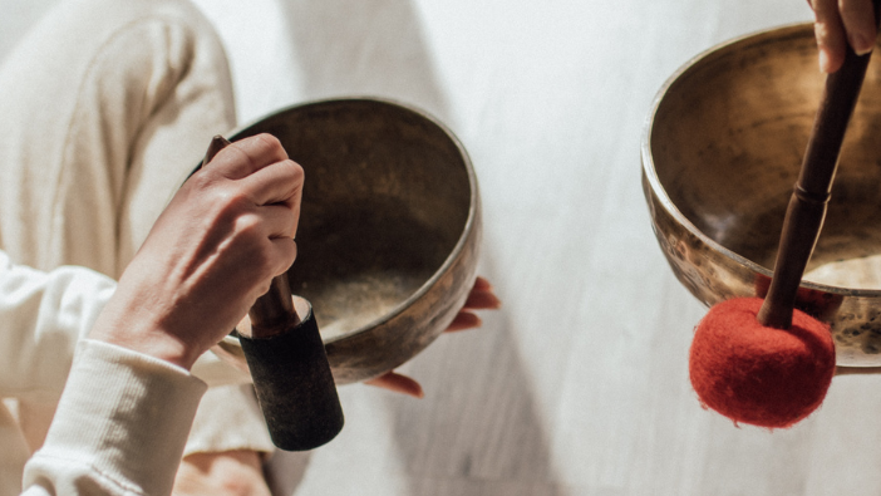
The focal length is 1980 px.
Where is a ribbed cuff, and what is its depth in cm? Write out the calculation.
Position in the image: (126, 417)
Edges: (73, 368), (178, 465)
Apparent span = √((178 − 73)² + (465 − 368)²) = 143 px
Physical span ≈ 6.9 cm
Depth = focal length × physical span ÷ apparent span = 1980 × 6.9 ÷ 143 = 95.5 cm
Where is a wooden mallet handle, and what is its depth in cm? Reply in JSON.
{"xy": [850, 70], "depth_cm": 90.1}
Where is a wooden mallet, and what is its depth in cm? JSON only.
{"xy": [782, 335], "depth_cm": 92.6}
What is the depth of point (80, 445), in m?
0.949
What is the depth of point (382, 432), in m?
1.512
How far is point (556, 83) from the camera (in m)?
1.724
